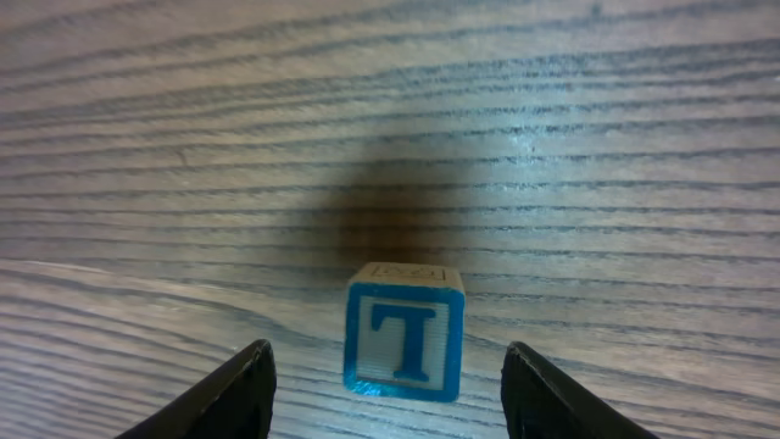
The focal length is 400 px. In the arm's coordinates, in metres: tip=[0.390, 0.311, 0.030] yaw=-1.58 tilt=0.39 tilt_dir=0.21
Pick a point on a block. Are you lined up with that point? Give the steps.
Block: at (407, 299)
Going straight down, the gripper lands at: (386, 359)
Offset right in the image ≈ 0.005 m
Offset up in the image ≈ 0.015 m
Image right, in the arm's axes = (cos(yaw), sin(yaw)) = (cos(-1.58), sin(-1.58)) = (-0.009, -1.000)
Image up, in the arm's axes = (-sin(yaw), cos(yaw)) = (1.000, -0.009)
Move = offset right · image right + offset up · image up = 0.005 · (-0.009, -1.000) + 0.015 · (1.000, -0.009) = (0.015, -0.005) m
Goal = tip + move = (0.390, 0.311) + (0.015, -0.005) = (0.405, 0.306) m
Distance to move = √(0.015² + (-0.005)²) = 0.016 m
Lined up (within 0.02 m)? 0.016 < 0.02, so yes
